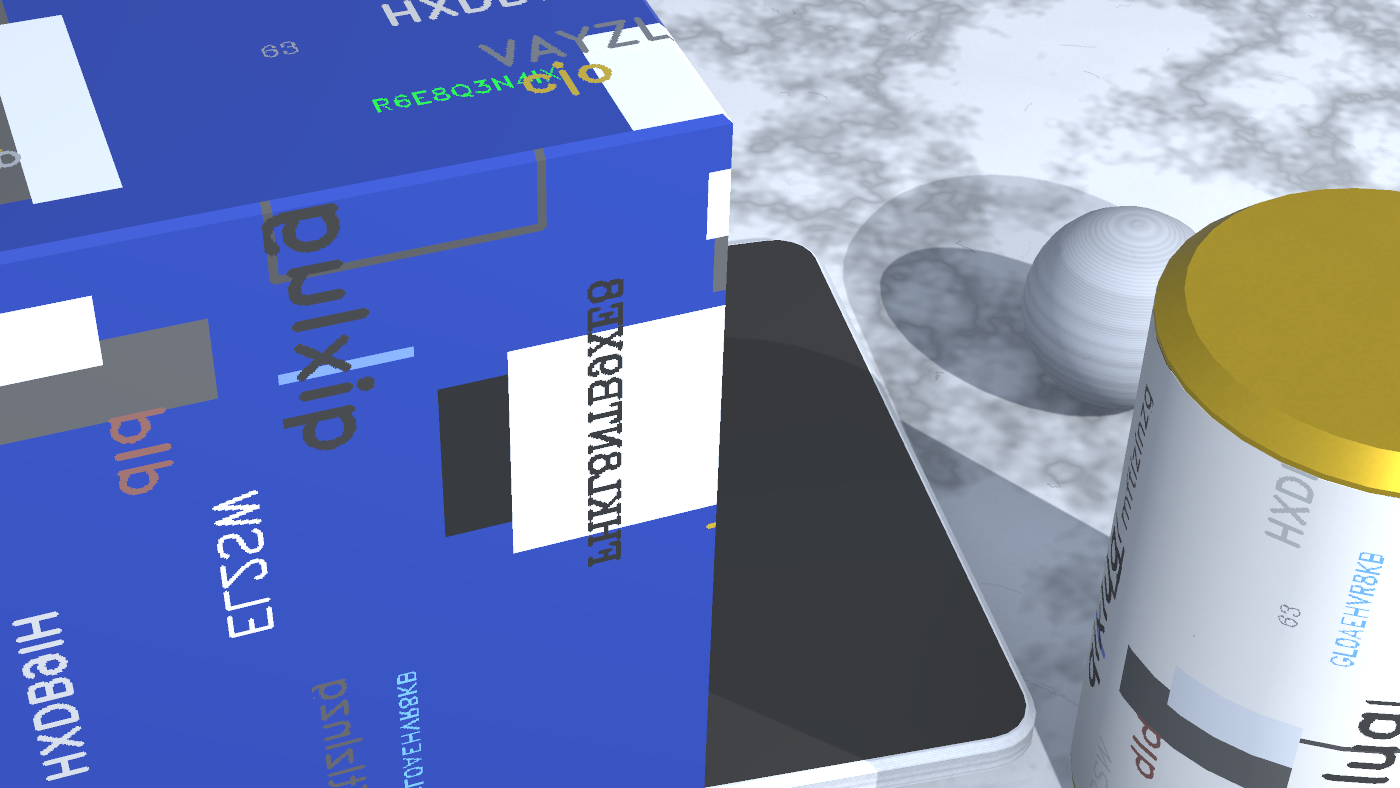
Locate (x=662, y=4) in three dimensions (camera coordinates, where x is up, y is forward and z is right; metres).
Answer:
(0.103, 0.642, -0.010)

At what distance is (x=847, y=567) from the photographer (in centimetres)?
46.7

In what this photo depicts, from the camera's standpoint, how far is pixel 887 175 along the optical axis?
1.916 ft

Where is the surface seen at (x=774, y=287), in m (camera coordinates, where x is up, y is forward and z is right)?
(0.023, 0.535, 0.016)

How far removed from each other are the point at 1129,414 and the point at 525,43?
0.30 m

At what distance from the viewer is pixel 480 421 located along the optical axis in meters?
0.24

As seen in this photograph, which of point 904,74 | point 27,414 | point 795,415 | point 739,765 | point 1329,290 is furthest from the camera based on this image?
point 904,74

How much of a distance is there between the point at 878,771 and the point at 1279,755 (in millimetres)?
79

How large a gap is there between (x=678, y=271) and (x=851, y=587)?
0.23 meters

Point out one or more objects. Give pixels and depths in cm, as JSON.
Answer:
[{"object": "ball", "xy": [1099, 300], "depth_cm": 49.1}]

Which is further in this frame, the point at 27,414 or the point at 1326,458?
the point at 1326,458

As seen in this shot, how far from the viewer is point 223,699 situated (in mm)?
256

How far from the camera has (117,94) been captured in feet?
0.76

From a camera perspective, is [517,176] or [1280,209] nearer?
[517,176]

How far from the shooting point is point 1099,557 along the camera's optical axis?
0.48 m

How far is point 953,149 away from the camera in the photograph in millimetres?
593

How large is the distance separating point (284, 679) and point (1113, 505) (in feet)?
0.89

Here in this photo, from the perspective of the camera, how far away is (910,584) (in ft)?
1.52
